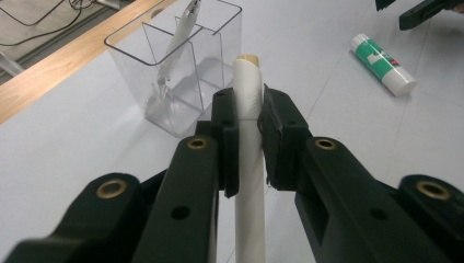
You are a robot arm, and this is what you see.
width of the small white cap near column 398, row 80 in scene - 3 cm
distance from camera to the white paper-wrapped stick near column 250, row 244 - 10 cm
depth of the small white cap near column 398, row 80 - 27 cm
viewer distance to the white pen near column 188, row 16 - 18 cm
